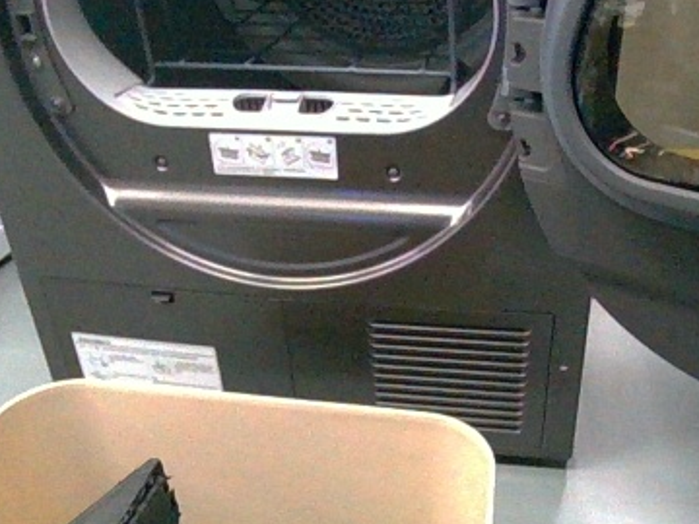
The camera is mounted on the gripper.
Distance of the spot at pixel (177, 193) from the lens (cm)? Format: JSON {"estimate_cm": 73.4}
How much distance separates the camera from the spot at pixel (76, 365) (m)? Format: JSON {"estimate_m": 0.837}
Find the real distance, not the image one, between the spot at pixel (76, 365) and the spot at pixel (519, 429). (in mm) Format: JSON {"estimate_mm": 469}
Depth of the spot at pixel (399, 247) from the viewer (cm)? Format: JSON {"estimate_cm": 71.0}
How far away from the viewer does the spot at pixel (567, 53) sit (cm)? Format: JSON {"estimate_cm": 47.6}
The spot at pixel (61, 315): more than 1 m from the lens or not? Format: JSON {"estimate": false}
